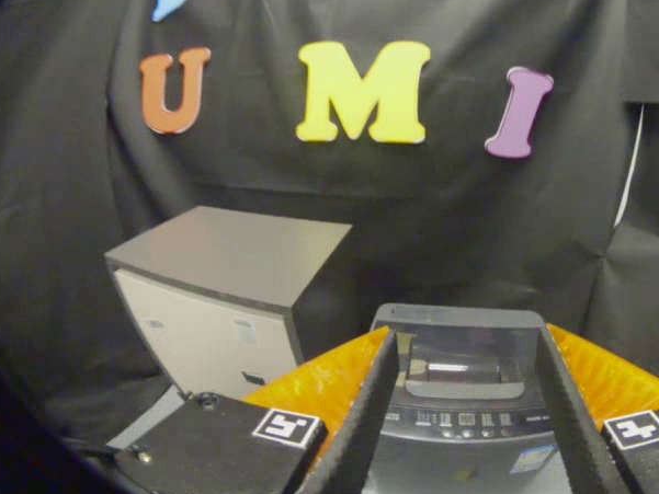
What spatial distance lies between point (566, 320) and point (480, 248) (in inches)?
16.23

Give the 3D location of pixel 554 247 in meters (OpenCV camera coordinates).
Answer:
(0.644, 0.016, 0.880)

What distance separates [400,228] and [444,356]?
1.631ft

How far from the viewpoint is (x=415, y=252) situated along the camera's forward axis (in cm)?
105.1

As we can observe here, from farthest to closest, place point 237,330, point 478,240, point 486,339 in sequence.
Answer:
point 478,240, point 486,339, point 237,330

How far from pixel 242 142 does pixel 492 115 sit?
2.278ft

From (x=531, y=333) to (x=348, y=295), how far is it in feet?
1.193

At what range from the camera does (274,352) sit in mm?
460

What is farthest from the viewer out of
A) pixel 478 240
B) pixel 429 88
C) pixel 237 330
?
pixel 478 240

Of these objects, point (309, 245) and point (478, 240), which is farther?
point (478, 240)

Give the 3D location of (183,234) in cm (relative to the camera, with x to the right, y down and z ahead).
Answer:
(-30.2, -1.3, 66.7)

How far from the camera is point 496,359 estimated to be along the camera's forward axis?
576mm

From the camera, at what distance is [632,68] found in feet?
1.676

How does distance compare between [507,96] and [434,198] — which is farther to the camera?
[434,198]

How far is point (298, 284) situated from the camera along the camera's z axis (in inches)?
19.11

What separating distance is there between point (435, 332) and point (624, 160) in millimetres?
697

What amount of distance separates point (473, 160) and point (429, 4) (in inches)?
19.14

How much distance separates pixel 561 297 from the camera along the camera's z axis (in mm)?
927

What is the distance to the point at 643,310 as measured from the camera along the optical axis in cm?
62.7

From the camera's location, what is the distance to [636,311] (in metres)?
0.653

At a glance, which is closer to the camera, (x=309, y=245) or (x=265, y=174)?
(x=309, y=245)

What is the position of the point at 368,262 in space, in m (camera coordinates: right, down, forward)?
(0.122, 0.054, 1.104)

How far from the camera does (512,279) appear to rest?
40.05 inches
